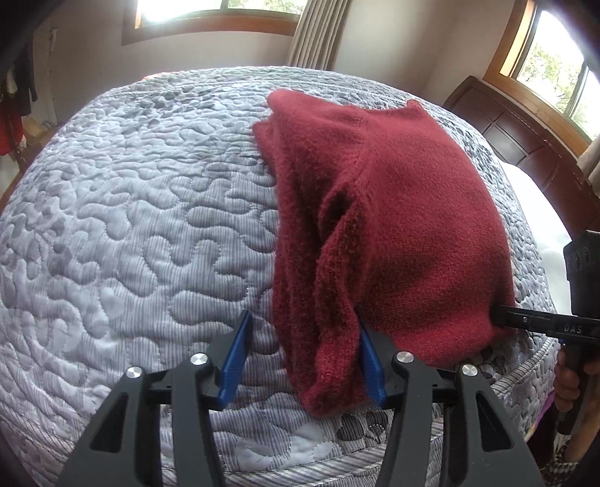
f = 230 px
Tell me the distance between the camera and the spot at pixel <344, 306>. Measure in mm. 98 mm
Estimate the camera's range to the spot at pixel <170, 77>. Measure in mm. 302 mm
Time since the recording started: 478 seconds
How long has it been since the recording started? It has been 478 seconds since the recording started.
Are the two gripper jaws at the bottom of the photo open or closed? Open
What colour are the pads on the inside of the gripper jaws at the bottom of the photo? Blue
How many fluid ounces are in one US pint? 16 fluid ounces
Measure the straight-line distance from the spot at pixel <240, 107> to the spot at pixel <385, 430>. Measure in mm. 373 mm
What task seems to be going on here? Folding a garment on a bed
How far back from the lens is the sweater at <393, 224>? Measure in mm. 118 mm
